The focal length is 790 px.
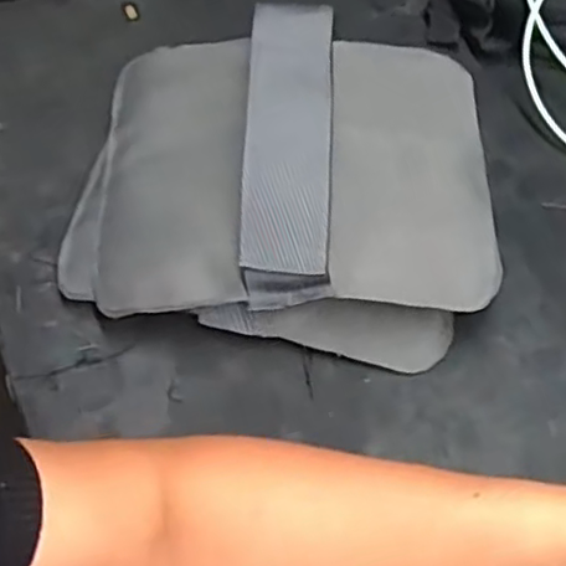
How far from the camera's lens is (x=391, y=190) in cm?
50.6

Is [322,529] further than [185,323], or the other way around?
[185,323]

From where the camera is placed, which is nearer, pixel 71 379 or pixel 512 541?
pixel 512 541

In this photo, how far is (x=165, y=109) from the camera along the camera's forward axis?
1.847 feet

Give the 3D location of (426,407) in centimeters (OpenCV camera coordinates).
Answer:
(9.1, 7.9, 50.5)

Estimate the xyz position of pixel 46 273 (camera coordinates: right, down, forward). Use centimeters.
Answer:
(-16.3, -0.7, 54.4)

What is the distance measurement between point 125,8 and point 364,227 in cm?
33.1

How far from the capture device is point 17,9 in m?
0.677

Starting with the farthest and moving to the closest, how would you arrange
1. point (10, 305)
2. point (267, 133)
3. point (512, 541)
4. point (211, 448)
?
point (10, 305), point (267, 133), point (211, 448), point (512, 541)

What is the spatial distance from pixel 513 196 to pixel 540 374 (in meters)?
0.137

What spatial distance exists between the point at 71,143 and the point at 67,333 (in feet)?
0.516

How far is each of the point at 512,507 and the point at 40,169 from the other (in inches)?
16.65

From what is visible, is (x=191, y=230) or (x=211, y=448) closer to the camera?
(x=211, y=448)

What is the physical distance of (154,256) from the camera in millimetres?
512

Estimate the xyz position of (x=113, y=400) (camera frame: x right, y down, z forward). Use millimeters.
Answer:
(-108, 74, 506)

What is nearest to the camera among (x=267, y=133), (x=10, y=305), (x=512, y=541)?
(x=512, y=541)

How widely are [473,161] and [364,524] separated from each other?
0.923ft

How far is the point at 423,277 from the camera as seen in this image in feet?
1.600

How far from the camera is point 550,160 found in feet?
1.956

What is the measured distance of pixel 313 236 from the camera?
0.461 meters

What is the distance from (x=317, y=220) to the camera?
18.13 inches

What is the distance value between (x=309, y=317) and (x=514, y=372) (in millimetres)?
139

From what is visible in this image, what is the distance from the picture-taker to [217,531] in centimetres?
34.0
